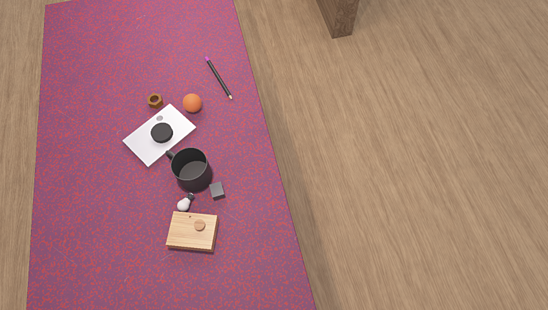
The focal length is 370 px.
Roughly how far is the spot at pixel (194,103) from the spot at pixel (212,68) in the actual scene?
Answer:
About 5 inches
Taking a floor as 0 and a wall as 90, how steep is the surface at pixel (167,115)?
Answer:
About 0°
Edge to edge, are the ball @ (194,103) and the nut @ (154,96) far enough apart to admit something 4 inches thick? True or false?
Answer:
False
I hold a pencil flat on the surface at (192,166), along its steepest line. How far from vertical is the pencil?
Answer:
About 90°
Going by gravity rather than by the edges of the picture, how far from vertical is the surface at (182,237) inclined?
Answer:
About 90°
